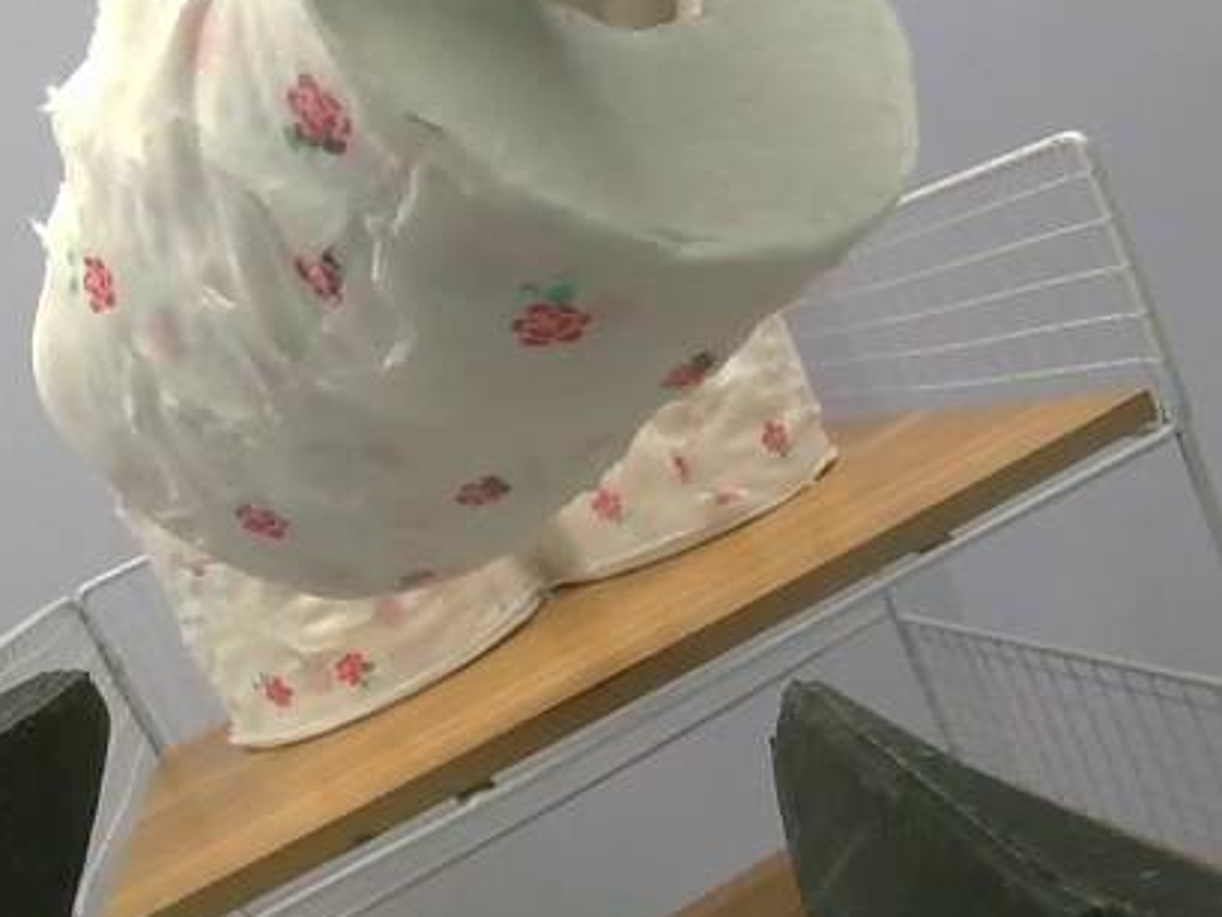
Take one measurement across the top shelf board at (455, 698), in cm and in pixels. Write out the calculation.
Physical size ≈ 28.7 cm
Edge pixels: (118, 873), (1034, 400)
Size in pixels = √((1034 − 118)² + (873 − 400)²) = 1031 px
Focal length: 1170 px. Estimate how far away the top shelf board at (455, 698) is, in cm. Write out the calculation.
Distance from the camera = focal length × physical size ÷ size in pixels = 1170 × 28.7 ÷ 1031 = 32.6 cm
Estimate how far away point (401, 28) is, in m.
0.125
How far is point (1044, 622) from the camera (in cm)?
69.8
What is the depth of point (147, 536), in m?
0.355
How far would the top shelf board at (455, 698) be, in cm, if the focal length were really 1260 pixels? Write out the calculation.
Distance from the camera = focal length × physical size ÷ size in pixels = 1260 × 28.7 ÷ 1031 = 35.1 cm
